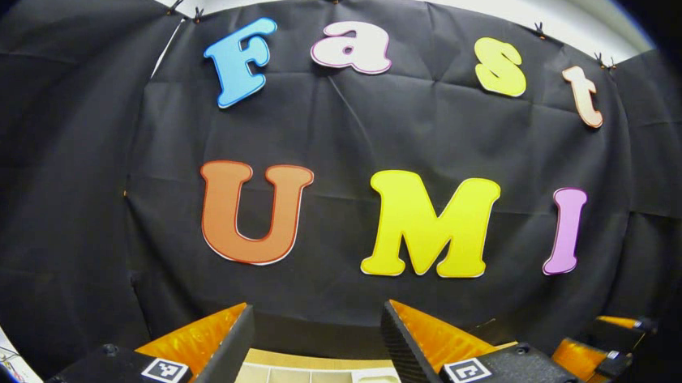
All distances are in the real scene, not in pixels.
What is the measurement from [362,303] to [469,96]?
25.98 inches

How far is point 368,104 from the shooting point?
59.1 centimetres

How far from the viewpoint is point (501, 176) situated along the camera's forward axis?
564 millimetres

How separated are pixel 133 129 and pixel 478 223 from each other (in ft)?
3.320

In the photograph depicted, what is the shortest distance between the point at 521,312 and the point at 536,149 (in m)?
0.552

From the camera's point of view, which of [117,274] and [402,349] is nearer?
[402,349]

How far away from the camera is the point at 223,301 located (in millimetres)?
609

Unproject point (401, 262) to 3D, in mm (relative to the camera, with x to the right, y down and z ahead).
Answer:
(146, 191, 580)

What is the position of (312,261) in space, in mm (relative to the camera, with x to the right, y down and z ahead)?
(-67, 194, 599)

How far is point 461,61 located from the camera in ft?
1.863

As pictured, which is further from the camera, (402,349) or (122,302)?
(122,302)

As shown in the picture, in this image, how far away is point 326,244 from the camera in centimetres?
59.8

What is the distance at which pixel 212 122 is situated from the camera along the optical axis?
62.5cm

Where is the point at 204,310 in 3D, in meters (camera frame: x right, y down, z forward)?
(-0.402, 0.405, 0.613)

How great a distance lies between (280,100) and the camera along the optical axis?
2.026ft

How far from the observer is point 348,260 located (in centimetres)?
59.3

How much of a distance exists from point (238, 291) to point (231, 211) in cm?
25.1

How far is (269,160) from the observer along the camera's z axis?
0.617 m

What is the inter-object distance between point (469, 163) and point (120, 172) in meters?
0.952

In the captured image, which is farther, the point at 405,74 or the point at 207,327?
the point at 405,74

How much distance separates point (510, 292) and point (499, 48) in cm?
80.6
